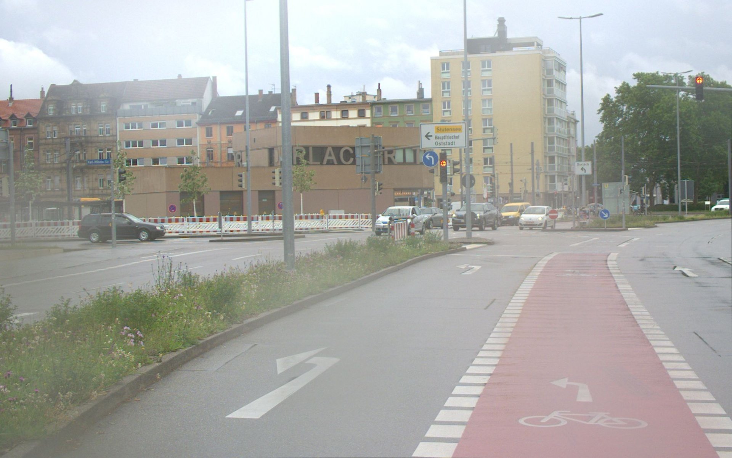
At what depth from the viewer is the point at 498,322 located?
58.2 ft

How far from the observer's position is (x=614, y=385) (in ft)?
37.7

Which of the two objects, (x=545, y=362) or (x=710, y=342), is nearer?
(x=545, y=362)

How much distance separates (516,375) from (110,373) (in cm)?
374

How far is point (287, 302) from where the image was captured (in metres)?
18.7

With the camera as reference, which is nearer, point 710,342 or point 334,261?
point 710,342

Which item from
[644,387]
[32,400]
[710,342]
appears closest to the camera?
[32,400]

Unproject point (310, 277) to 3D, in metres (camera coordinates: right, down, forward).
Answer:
(-0.93, 0.92, 22.87)

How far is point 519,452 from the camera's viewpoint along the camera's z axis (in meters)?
8.22

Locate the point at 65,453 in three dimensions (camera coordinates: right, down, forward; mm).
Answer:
(-1821, 1389, 7987)

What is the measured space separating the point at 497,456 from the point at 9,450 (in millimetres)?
2956

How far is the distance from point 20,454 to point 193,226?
224ft

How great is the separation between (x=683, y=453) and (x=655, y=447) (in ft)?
0.98

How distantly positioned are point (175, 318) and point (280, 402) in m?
4.55

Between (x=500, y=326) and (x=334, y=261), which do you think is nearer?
(x=500, y=326)

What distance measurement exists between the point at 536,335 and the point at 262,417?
7.04 meters

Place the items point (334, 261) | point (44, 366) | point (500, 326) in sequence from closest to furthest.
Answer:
point (44, 366) < point (500, 326) < point (334, 261)

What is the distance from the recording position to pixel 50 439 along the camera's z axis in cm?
776

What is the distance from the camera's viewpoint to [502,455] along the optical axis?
8134 millimetres

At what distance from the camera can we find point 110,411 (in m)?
9.36

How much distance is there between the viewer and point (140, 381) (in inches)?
413

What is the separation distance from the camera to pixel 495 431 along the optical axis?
905 cm

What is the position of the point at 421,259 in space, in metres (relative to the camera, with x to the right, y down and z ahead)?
(1.47, 0.89, 33.47)
